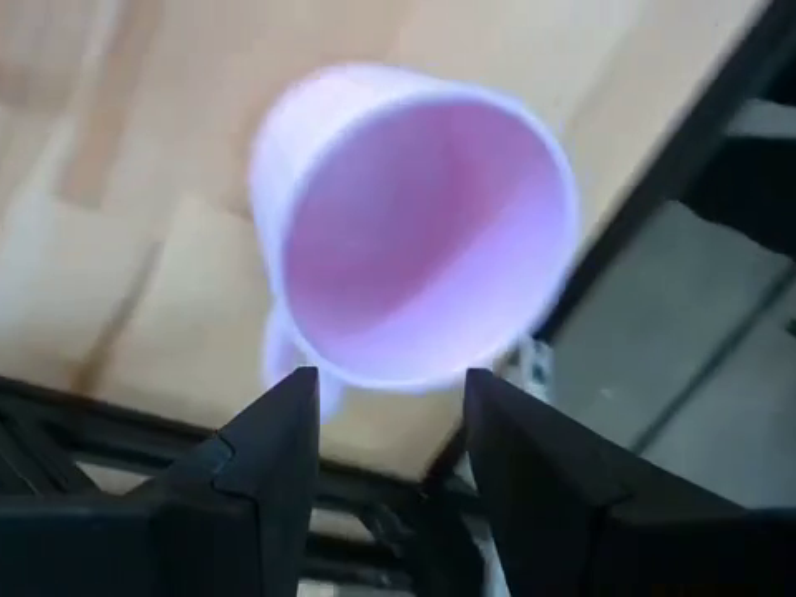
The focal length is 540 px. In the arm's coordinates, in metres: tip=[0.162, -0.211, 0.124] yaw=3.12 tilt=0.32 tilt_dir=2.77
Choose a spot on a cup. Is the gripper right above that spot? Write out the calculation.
Cup: pixel (415, 224)
Spot straight below the gripper: (279, 213)
Gap right in the image ≈ 0.056 m
Gap up in the image ≈ -0.006 m
Image right, in the arm's axes = (cos(yaw), sin(yaw)) = (cos(3.12), sin(3.12)) = (-1.000, 0.022)
Image up, in the arm's axes = (-sin(yaw), cos(yaw)) = (-0.022, -1.000)
Move = gap right · image right + gap up · image up = 0.056 · (-1.000, 0.022) + (-0.006) · (-0.022, -1.000) = (-0.056, 0.007) m
Target = tip + move = (0.162, -0.211) + (-0.056, 0.007) = (0.106, -0.204) m
Distance to move = √((-0.056)² + 0.007²) = 0.056 m
Lined up (within 0.02 m)? 0.056 ≥ 0.02, so no
